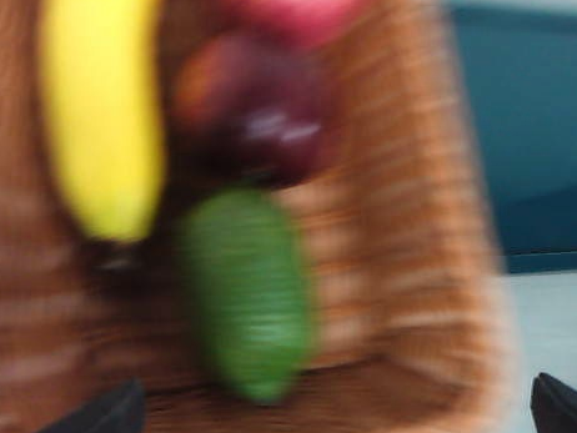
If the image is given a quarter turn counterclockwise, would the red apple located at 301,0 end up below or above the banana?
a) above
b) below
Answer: a
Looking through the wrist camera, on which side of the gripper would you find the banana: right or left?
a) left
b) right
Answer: a
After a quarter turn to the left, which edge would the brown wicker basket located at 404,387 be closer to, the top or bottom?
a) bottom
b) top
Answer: b
